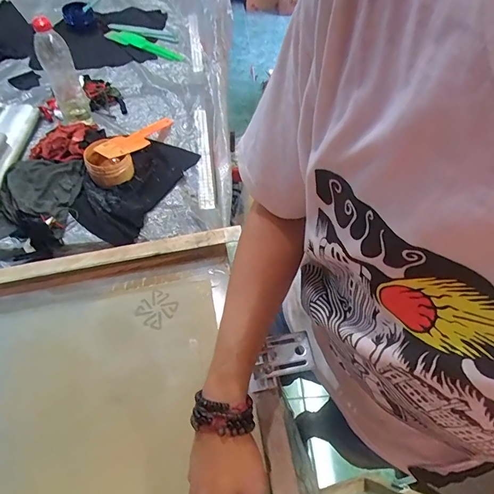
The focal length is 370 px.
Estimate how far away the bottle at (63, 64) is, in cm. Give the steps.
Endpoints: (37, 15), (82, 121)
True size ~ 24.6 cm
Size in pixels = sqrt((82 - 37)**2 + (121 - 15)**2) = 115 px
Depth = focal length * true size / size in pixels = 370 * 24.6 / 115 = 79.1 cm
